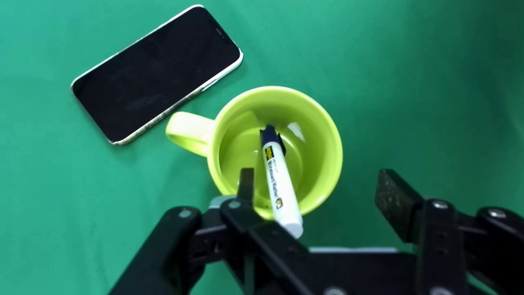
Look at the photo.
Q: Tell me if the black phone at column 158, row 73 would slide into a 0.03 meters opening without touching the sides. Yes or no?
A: No
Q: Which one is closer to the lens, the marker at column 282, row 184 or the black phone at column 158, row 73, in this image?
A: marker
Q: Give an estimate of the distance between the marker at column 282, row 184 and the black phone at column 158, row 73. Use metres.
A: 0.170
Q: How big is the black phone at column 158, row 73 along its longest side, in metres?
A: 0.146
